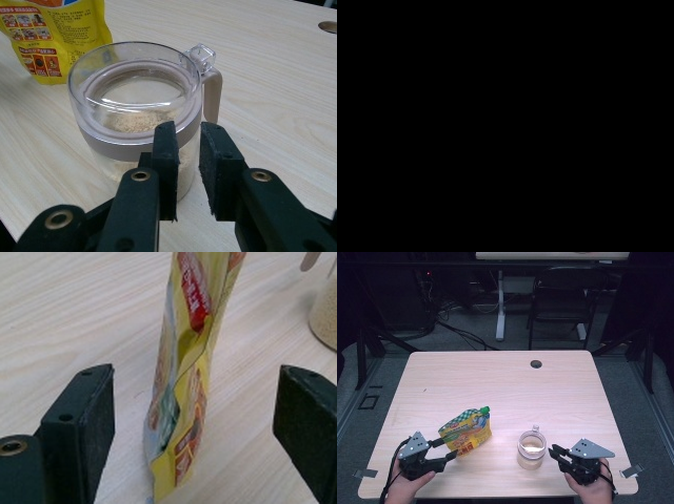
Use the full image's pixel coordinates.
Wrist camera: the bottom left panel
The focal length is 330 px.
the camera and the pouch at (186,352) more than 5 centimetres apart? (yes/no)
Yes
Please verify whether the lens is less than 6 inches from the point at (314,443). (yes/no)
Yes
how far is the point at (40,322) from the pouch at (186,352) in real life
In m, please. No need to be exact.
0.20 metres
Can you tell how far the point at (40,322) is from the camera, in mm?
257 millimetres
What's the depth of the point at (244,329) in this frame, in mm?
273 millimetres
